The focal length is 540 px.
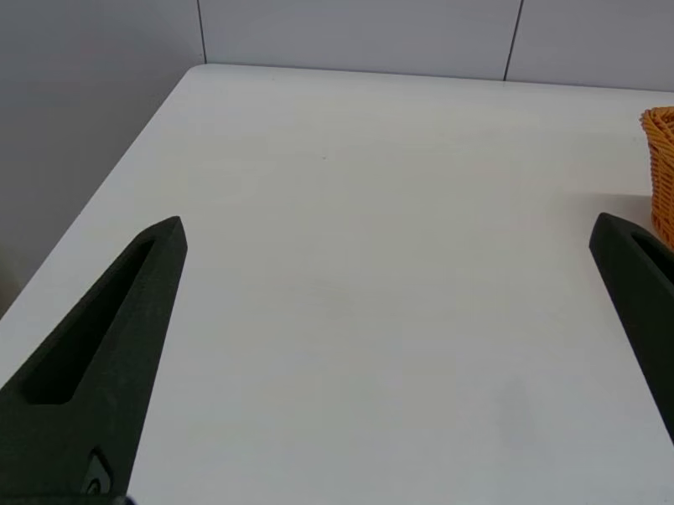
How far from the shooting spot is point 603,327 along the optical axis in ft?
1.24

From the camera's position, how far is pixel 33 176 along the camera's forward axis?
901mm

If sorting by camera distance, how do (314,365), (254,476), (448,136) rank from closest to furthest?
1. (254,476)
2. (314,365)
3. (448,136)

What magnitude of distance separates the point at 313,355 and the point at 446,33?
0.51m

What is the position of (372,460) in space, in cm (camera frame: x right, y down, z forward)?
(2.0, 11.5, 29.7)

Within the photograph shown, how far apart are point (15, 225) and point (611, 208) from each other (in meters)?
0.96

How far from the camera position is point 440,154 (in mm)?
561

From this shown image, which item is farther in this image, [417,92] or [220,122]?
[417,92]

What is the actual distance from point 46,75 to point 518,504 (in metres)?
0.81

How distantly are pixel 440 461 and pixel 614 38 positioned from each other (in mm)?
618

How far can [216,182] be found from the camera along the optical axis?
1.663 feet

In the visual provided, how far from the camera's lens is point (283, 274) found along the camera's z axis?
413 millimetres

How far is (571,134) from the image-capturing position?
0.61m

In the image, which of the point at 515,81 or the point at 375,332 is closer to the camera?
the point at 375,332

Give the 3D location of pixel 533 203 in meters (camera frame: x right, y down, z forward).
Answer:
(0.183, -0.046, 0.497)

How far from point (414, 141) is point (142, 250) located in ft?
1.67

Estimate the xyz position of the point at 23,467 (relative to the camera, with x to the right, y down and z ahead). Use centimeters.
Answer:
(-3.6, 2.5, 6.3)

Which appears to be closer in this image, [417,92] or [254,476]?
[254,476]

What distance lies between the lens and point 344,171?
1.736 ft

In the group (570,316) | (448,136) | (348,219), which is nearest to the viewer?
(570,316)

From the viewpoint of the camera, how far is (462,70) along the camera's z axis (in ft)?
2.35

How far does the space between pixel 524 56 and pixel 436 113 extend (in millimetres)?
170

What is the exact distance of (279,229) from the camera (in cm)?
45.4
